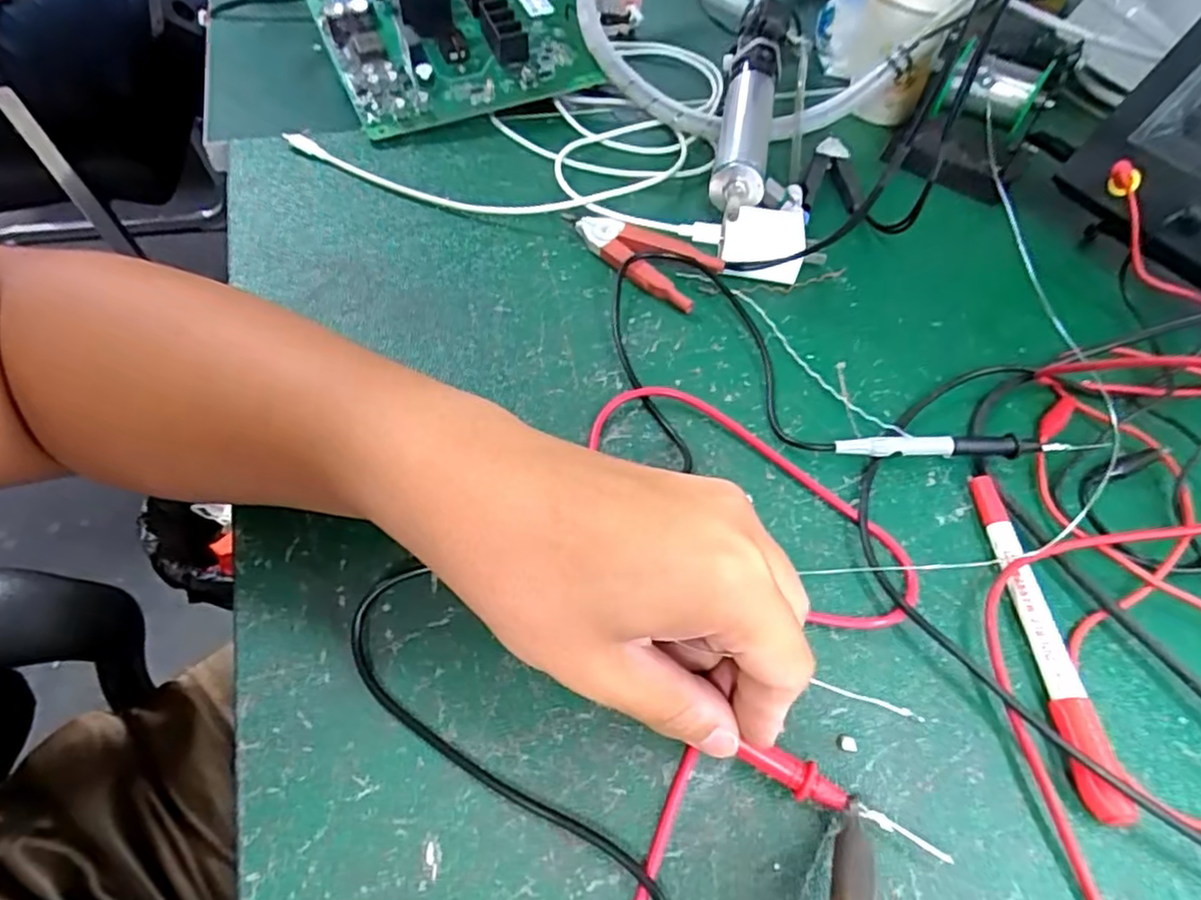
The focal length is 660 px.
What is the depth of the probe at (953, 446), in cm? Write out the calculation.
Edge pixels: (835, 446), (1103, 446)
Real size parallel to the image plane ≈ 12.7 cm
Size in pixels = 1103 - 835 = 268 px
Depth = focal length * real size / size in pixels = 660 * 12.7 / 268 = 31.3 cm
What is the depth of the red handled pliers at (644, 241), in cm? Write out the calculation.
Edge pixels: (576, 223), (723, 267)
Real size parallel to the image plane ≈ 9.0 cm
Size in pixels = sqrt((723 - 576)^2 + (267 - 223)^2) = 153 px
Depth = focal length * real size / size in pixels = 660 * 9.0 / 153 = 38.8 cm
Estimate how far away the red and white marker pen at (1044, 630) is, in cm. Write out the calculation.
Edge pixels: (971, 479), (1120, 825)
Real size parallel to the image plane ≈ 14.9 cm
Size in pixels = sqrt((1120 - 971)^2 + (825 - 479)^2) = 377 px
Depth = focal length * real size / size in pixels = 660 * 14.9 / 377 = 26.1 cm
